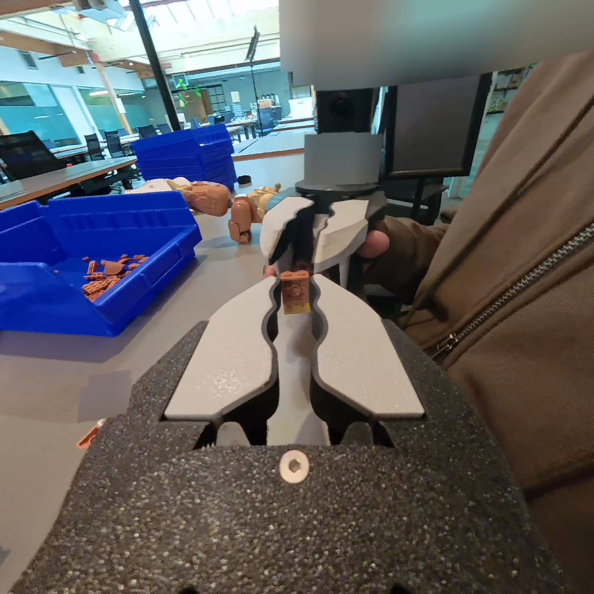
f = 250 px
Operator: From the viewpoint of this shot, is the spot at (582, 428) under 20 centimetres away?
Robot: yep
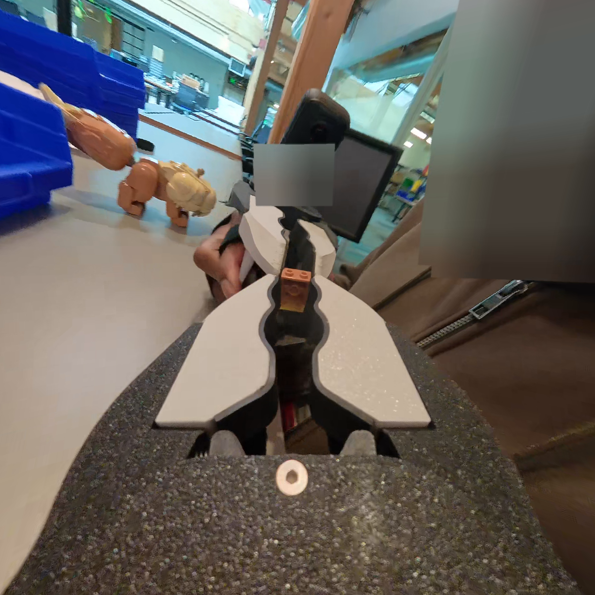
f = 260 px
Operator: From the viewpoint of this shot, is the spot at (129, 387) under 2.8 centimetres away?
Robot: nope
